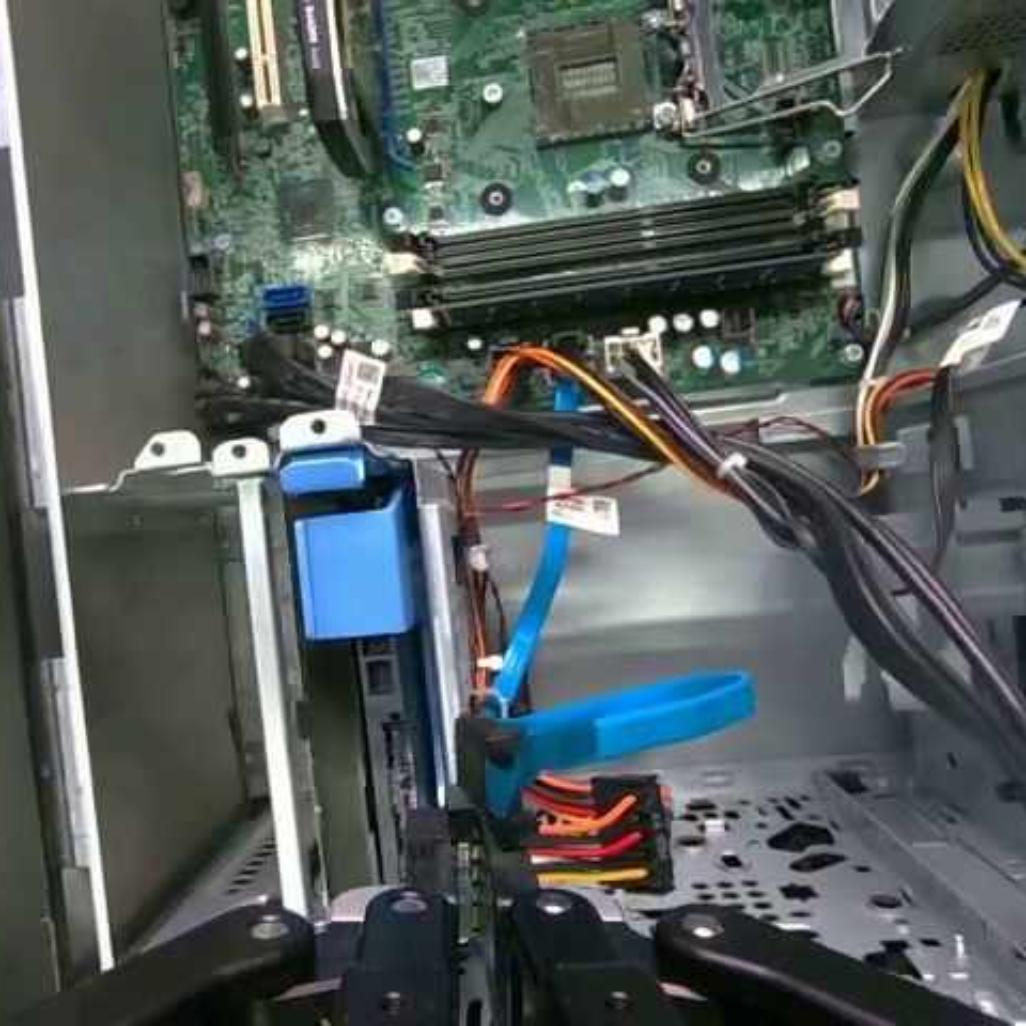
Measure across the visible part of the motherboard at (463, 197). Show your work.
Actual size ≈ 24.1 cm
Edges: (184, 197), (856, 197)
Size in the image = 856 - 184 = 672 px
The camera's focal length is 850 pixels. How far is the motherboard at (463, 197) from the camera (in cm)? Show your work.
Distance from the camera = focal length × actual size / size in the image = 850 × 24.1 / 672 = 30.5 cm
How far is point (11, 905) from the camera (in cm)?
17.3
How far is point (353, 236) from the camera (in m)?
0.321
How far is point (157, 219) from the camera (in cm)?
29.7
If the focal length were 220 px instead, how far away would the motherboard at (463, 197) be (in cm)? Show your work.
Distance from the camera = focal length × actual size / size in the image = 220 × 24.1 / 672 = 7.9 cm
